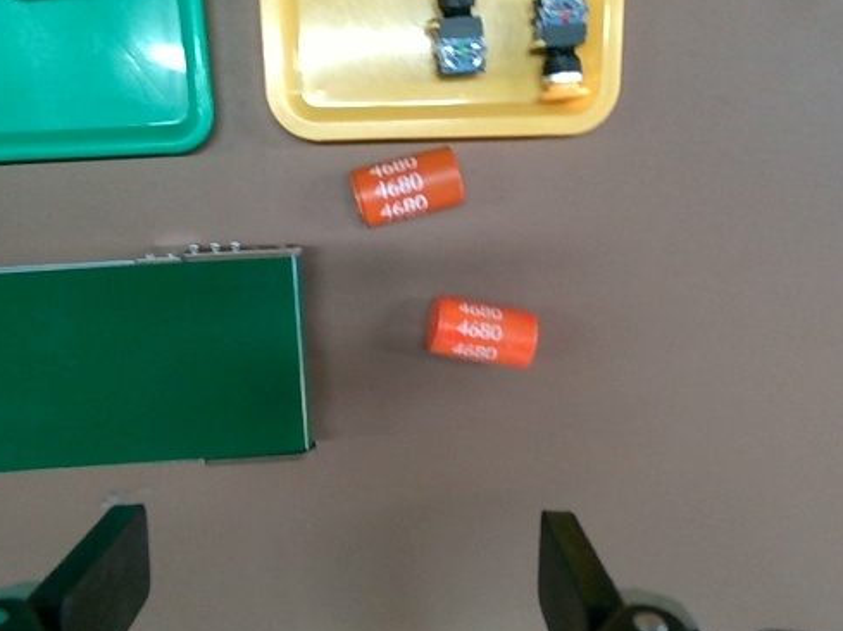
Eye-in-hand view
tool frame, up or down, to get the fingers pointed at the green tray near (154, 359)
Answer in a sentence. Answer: It's down.
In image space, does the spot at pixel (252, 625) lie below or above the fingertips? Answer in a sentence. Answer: The spot at pixel (252, 625) appears below the fingertips in the image.
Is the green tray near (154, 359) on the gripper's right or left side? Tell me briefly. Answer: Confirmed: left.
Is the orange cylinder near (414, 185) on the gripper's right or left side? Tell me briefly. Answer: Confirmed: right.
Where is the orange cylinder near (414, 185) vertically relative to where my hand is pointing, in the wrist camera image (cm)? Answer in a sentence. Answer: Jog 9.4 cm up.
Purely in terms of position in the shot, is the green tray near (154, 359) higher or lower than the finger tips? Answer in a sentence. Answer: In the shot, the green tray near (154, 359) appears higher than the finger tips.
